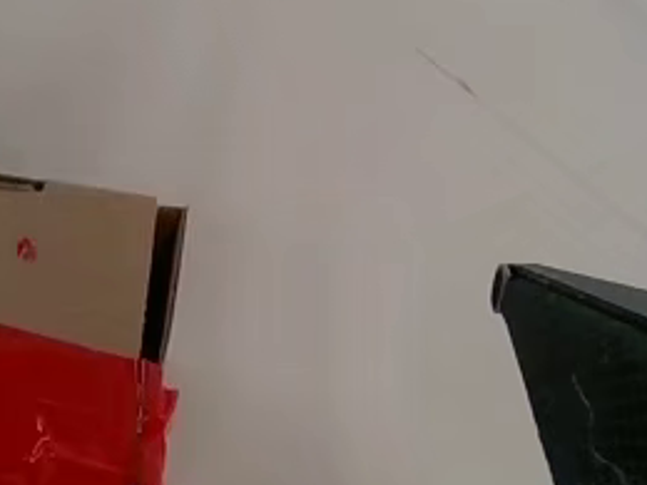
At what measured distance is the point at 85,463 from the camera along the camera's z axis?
0.182m

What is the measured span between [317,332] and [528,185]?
11.4cm

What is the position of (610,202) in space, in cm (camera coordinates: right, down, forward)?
(9.9, -1.5, 37.6)

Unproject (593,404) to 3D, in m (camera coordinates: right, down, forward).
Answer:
(0.023, 0.014, 0.091)

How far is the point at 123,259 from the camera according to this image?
0.221m

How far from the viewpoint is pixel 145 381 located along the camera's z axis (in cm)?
19.9

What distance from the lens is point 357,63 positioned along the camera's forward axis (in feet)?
1.304

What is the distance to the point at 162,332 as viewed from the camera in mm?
212

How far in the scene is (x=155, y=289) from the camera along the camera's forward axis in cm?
22.2

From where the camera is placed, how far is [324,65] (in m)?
0.391

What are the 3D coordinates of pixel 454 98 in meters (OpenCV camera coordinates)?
(0.048, -0.056, 0.396)

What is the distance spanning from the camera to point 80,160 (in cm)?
32.4

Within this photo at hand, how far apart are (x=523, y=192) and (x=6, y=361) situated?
0.224 m

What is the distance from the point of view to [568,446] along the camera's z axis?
0.313ft
